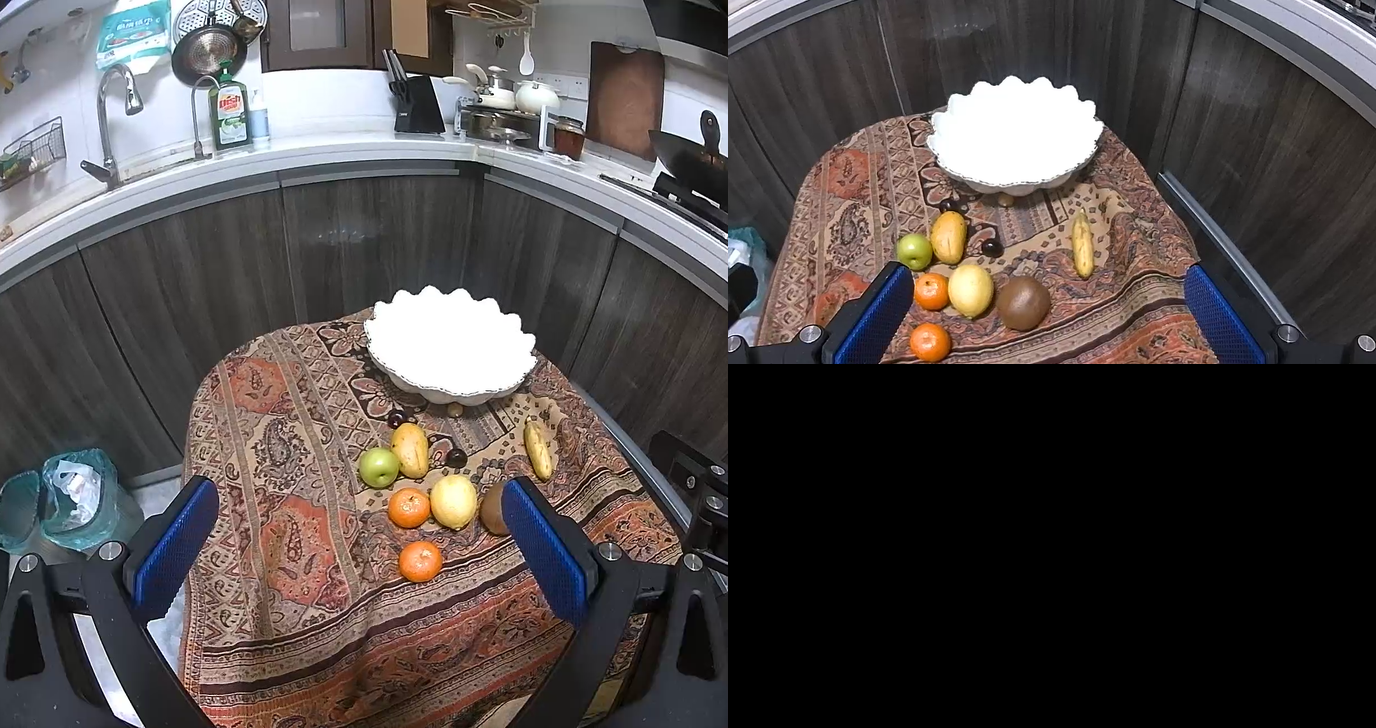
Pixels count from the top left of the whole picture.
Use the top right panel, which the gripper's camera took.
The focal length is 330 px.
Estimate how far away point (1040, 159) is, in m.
0.548
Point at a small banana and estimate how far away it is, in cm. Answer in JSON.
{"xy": [1082, 244], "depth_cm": 40.8}
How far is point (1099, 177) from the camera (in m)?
0.500
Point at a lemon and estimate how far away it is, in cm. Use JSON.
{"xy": [971, 289], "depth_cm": 34.3}
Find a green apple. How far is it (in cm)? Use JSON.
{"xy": [915, 251], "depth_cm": 38.7}
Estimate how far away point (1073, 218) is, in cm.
46.9
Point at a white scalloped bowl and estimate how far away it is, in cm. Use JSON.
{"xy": [1017, 136], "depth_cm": 59.0}
